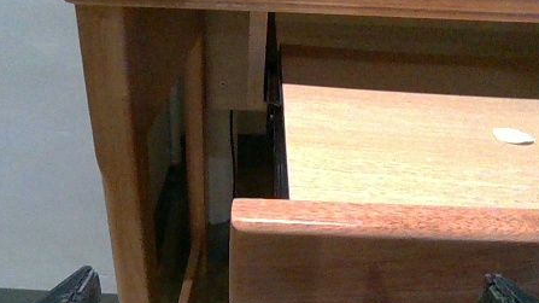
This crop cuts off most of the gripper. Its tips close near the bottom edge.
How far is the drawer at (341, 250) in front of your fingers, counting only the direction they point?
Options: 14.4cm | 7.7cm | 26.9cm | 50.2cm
7.7cm
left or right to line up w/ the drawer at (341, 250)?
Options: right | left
right
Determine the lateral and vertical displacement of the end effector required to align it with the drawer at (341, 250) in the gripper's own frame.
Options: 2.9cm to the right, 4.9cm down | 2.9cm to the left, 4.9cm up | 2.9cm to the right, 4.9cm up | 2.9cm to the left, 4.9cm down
2.9cm to the right, 4.9cm down
